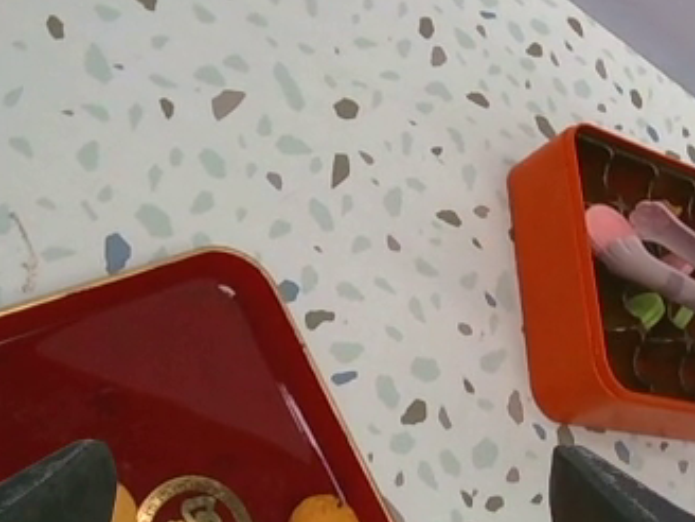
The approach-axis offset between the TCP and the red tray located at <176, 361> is 16.5 cm.
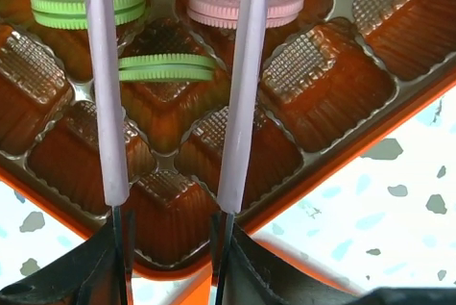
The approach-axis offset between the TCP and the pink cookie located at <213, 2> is 4.7 cm.
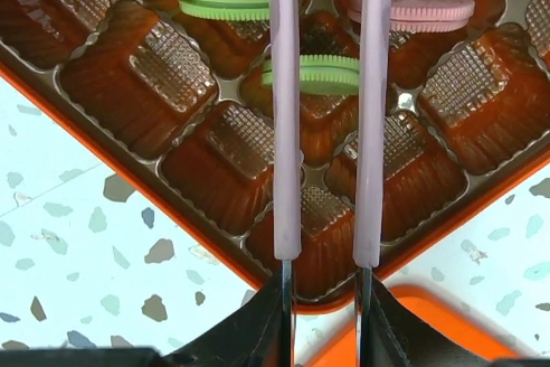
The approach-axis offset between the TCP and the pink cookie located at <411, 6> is 6.0 cm.
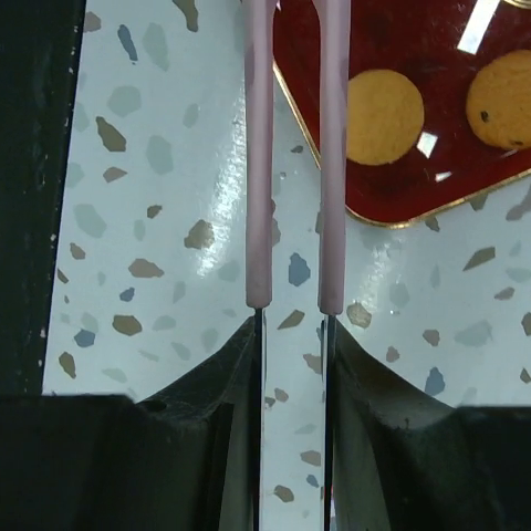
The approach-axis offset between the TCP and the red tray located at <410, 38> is 11.8 cm.
